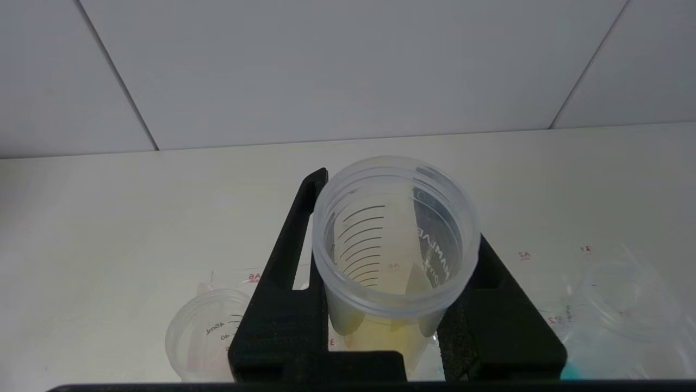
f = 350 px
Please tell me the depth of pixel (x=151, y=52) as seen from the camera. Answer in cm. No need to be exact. 26 cm
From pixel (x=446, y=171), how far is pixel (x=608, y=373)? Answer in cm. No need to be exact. 19 cm
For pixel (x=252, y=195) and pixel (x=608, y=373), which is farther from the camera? pixel (x=252, y=195)
